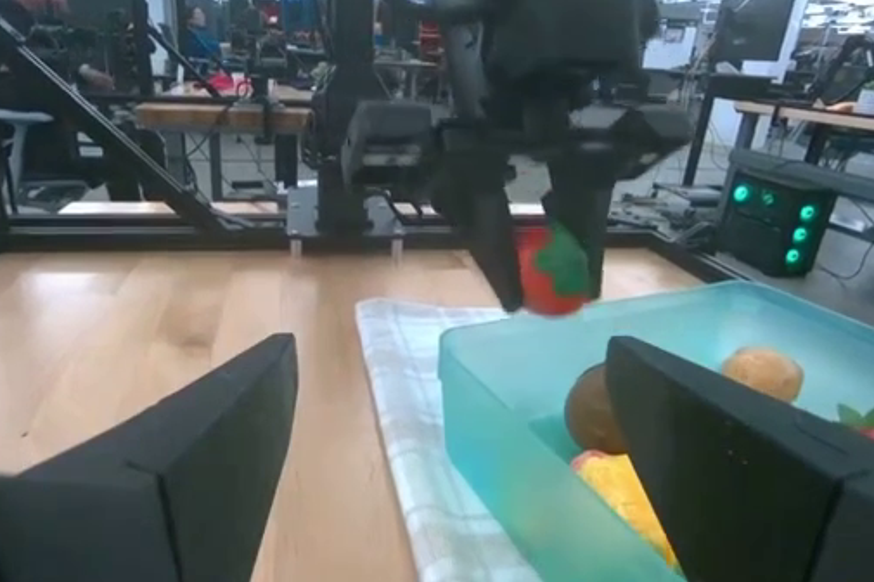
To aim at the small dark lumpy ball at <591, 421>, where should the TCP go, across and up or down?
3.6 inches right / 4.5 inches down
What's the approach distance from the fingertips to the small dark lumpy ball at <591, 421>?
about 5.5 inches
